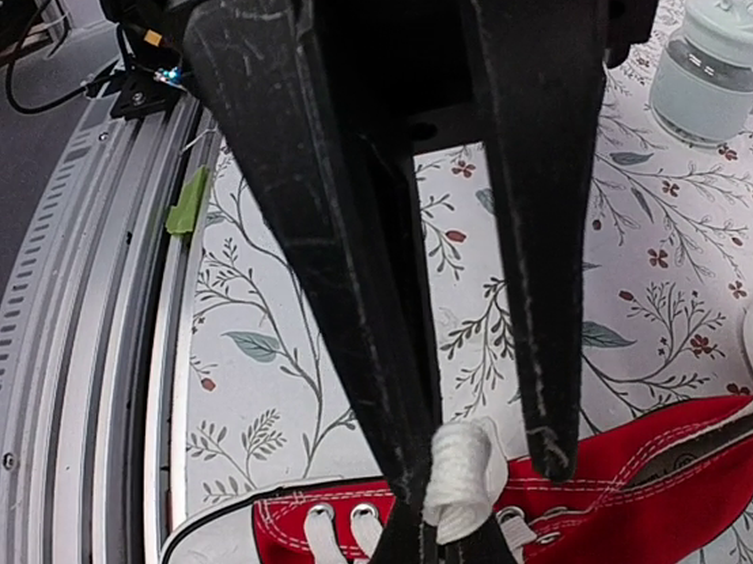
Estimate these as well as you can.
Reaching the grey-lidded jar at (707, 80) means the fingers travel 0.183 meters to the right, 0.070 meters up and 0.220 meters forward.
Reaching the red shoe at (661, 484) means the fingers travel 0.079 meters to the right, 0.049 meters down and 0.022 meters forward.
From the end effector fingertips to the white knot at (453, 513) it is 0.026 meters.
